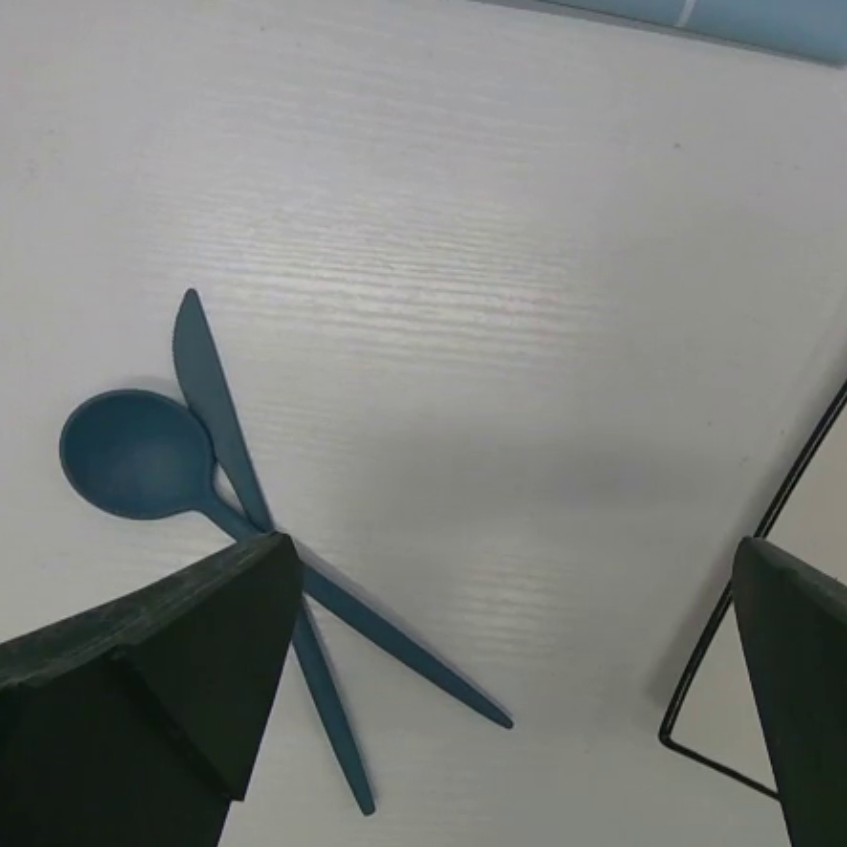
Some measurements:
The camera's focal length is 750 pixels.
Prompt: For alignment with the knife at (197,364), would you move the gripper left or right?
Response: Left.

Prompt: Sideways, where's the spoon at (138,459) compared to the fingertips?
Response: Left by 0.124m.

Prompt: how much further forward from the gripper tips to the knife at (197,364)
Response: 0.097m.

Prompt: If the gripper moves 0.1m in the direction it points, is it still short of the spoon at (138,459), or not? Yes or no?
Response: No.

